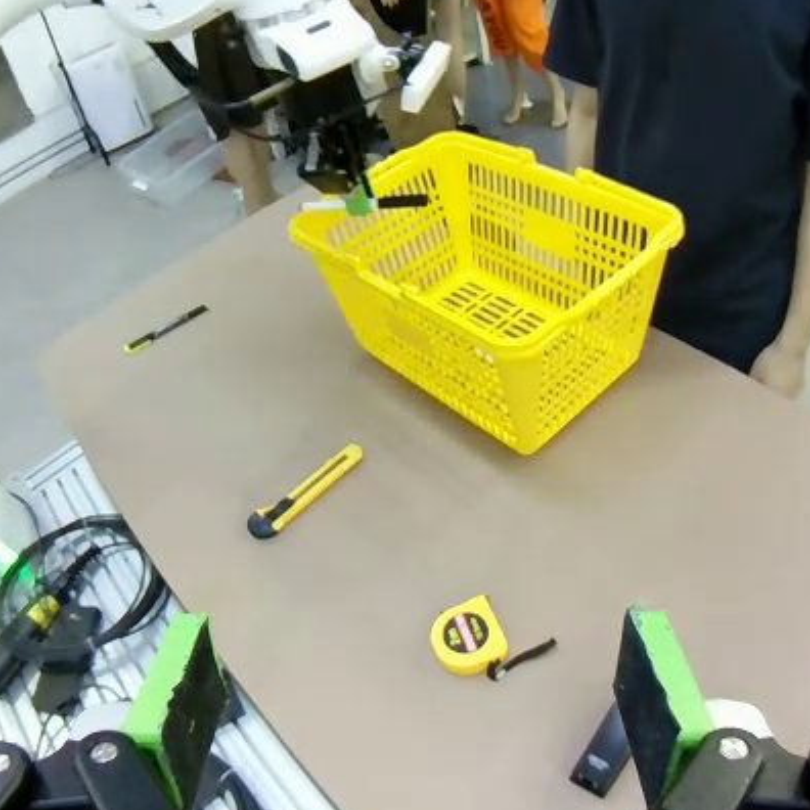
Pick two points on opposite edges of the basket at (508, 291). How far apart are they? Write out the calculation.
Real size: about 27.6 cm
Endpoints: (405, 377), (546, 168)
Apparent size = sqrt((546 - 405)^2 + (377 - 168)^2) = 252 px
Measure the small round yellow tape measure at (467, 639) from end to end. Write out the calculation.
Real size: about 5.8 cm
Endpoints: (436, 655), (498, 624)
Apparent size = sqrt((498 - 436)^2 + (655 - 624)^2) = 69 px
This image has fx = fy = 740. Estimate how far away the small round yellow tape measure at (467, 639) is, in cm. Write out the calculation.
Depth = focal length * real size / apparent size = 740 * 5.8 / 69 = 62.2 cm
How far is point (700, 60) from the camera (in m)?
0.68
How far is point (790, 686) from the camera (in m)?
0.53
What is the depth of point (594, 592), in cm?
62.8
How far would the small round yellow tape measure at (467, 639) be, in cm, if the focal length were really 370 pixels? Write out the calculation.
Depth = focal length * real size / apparent size = 370 * 5.8 / 69 = 31.1 cm
